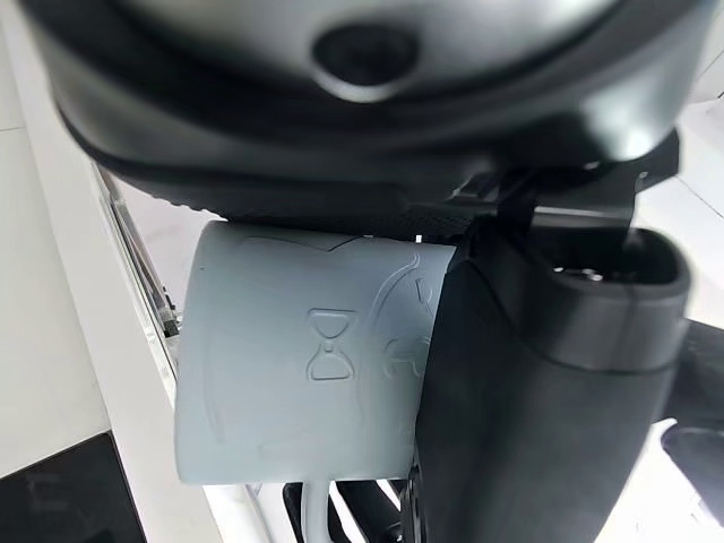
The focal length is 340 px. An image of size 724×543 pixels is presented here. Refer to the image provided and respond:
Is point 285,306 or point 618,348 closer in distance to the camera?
point 618,348

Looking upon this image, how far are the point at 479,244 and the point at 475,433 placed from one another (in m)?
0.036

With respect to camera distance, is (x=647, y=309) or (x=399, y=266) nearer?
(x=647, y=309)

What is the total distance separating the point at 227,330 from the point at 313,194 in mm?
43

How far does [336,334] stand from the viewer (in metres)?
0.085

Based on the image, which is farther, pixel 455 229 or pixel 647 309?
pixel 455 229

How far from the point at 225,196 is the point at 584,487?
0.280ft

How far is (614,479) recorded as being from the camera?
0.205 ft

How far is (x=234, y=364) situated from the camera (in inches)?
3.25

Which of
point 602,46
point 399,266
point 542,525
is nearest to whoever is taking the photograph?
point 602,46

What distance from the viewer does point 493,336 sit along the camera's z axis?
2.40 inches

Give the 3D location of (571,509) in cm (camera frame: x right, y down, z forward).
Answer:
(3.6, 4.2, 6.4)

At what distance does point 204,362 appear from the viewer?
0.269 ft

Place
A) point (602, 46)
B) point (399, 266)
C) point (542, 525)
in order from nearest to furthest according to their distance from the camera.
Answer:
point (602, 46)
point (542, 525)
point (399, 266)

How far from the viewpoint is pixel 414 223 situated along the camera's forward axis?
8.2 centimetres

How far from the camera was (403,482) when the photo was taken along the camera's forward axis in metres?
0.091

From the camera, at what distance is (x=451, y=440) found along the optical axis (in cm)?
7.1

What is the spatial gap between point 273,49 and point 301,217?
37 mm

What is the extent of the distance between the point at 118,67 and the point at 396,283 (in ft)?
0.211

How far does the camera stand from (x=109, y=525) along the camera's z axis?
9.22 inches

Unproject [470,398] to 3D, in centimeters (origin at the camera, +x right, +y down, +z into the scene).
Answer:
(1.8, 2.2, 6.7)

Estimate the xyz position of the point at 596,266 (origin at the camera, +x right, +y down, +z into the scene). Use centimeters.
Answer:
(3.8, -0.3, 5.9)

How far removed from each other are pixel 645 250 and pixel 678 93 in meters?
0.024
